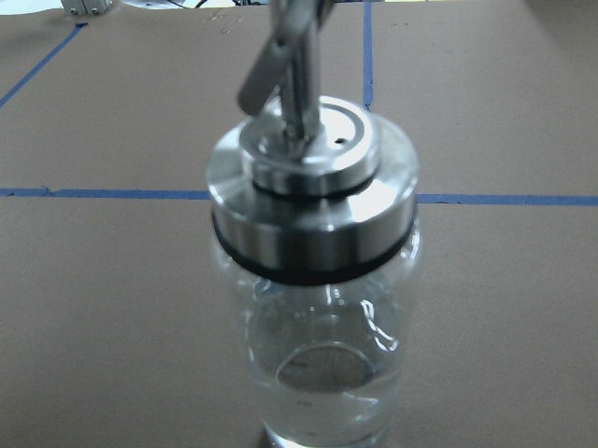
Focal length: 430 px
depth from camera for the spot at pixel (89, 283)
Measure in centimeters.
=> 29.1 centimeters
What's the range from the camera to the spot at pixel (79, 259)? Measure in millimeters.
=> 306 millimeters
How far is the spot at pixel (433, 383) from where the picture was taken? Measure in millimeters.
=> 231 millimeters
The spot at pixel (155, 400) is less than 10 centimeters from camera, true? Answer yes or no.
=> No
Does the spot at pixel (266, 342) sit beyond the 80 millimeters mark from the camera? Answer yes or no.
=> Yes
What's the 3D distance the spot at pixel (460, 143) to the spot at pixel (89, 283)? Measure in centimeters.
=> 31.3 centimeters
